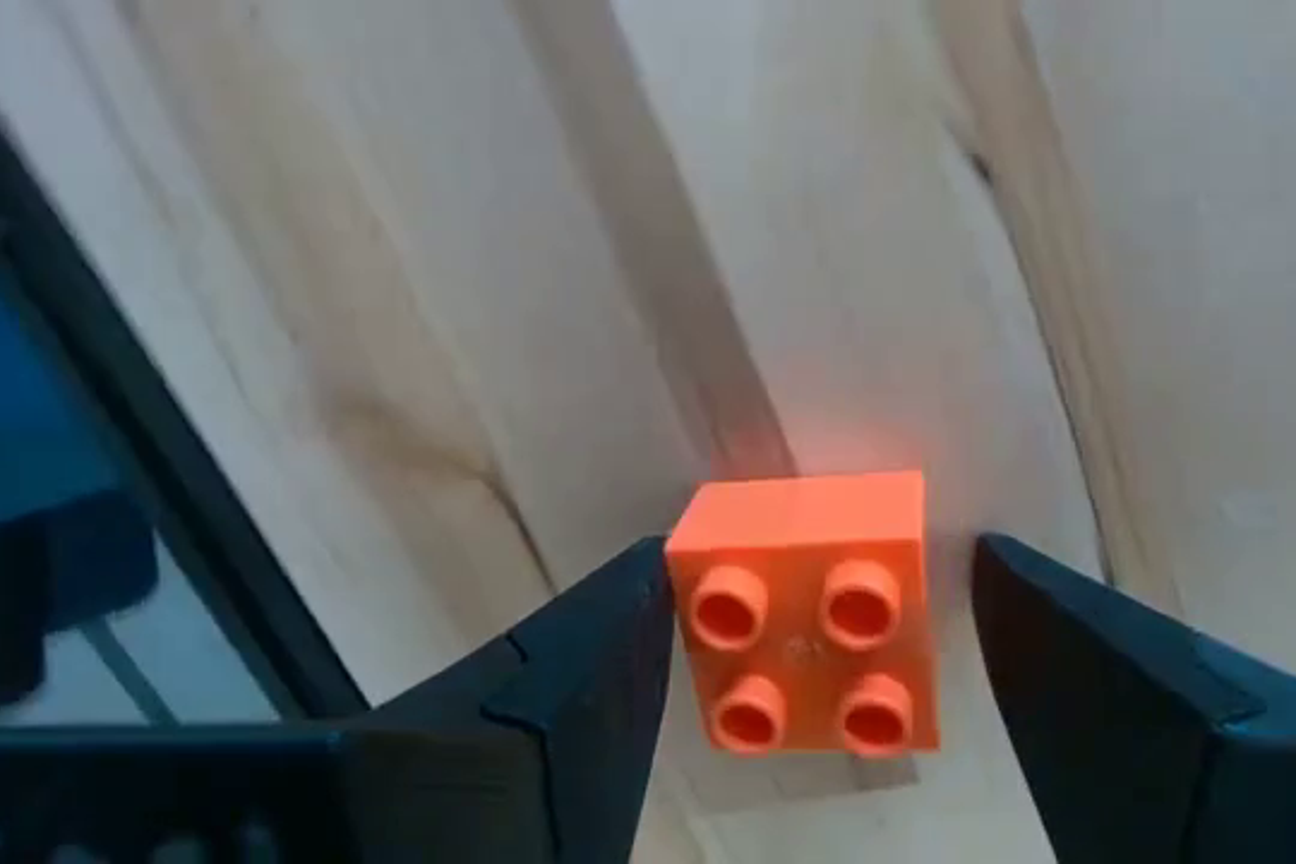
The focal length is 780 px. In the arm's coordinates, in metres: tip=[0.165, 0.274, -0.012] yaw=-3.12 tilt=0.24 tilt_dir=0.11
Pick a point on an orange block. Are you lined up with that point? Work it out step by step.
Orange block: pixel (793, 553)
Spot straight below the gripper: (841, 567)
Gap right in the picture ≈ -0.003 m
Gap up in the picture ≈ 0.012 m
Picture right, in the arm's axes = (cos(yaw), sin(yaw)) = (cos(-3.12), sin(-3.12)) = (-1.000, -0.022)
Picture up, in the arm's axes = (-sin(yaw), cos(yaw)) = (0.022, -1.000)
Move = gap right × picture right + gap up × picture up = -0.003 × (-1.000, -0.022) + 0.012 × (0.022, -1.000) = (0.003, -0.012) m
Target = tip + move = (0.165, 0.274) + (0.003, -0.012) = (0.168, 0.262) m
Distance to move = √(0.003² + (-0.012)²) = 0.012 m
Lined up (within 0.02 m)? 0.012 < 0.02, so yes
